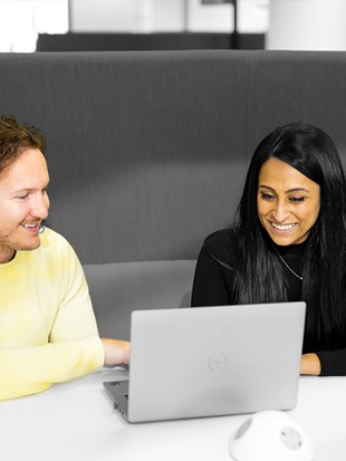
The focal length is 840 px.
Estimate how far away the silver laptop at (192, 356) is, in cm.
155.8
